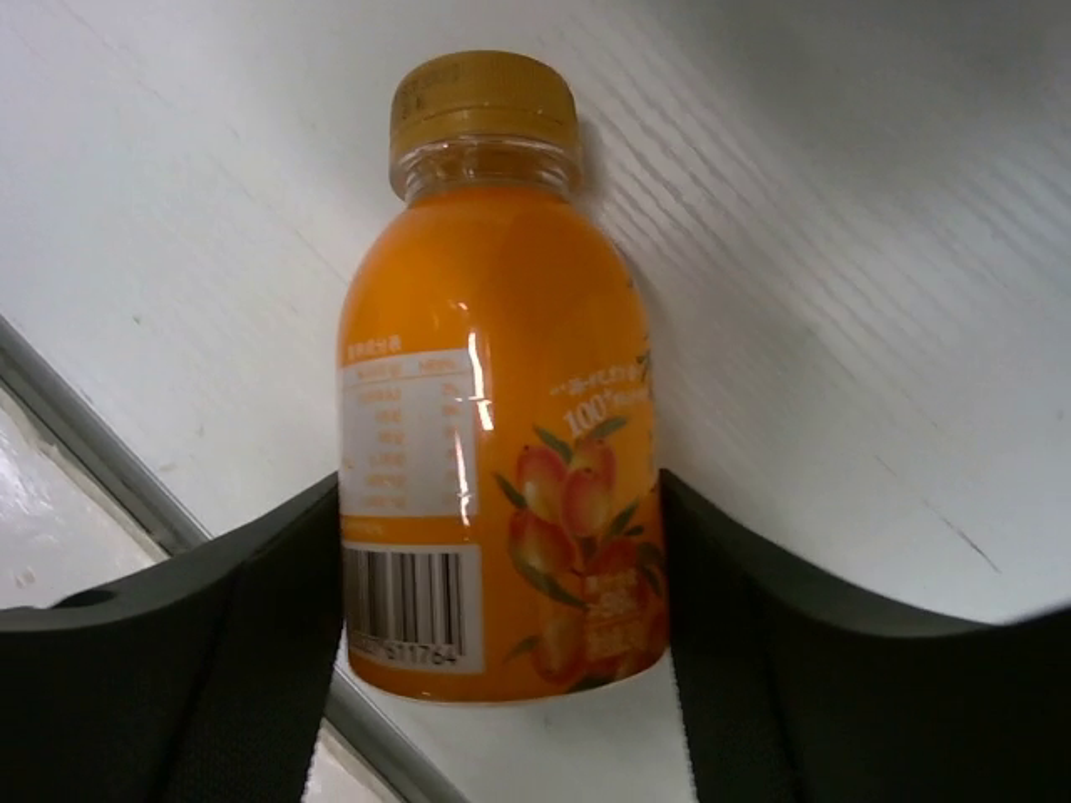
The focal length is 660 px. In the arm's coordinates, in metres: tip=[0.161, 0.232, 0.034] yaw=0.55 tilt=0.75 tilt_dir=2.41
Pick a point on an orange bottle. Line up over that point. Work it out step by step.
Orange bottle: at (499, 480)
Going straight down, the gripper lands at: (508, 484)
Gap right in the picture ≈ 0.012 m
Gap up in the picture ≈ 0.015 m
Picture right, in the arm's axes = (cos(yaw), sin(yaw)) = (cos(0.55), sin(0.55)) = (0.853, 0.523)
Picture up, in the arm's axes = (-sin(yaw), cos(yaw)) = (-0.523, 0.853)
Move = gap right · picture right + gap up · picture up = 0.012 · (0.853, 0.523) + 0.015 · (-0.523, 0.853) = (0.002, 0.019) m
Target = tip + move = (0.161, 0.232) + (0.002, 0.019) = (0.163, 0.251) m
Distance to move = √(0.002² + 0.019²) = 0.019 m
Lined up before moving (within 0.02 m)? 0.019 < 0.02, so yes
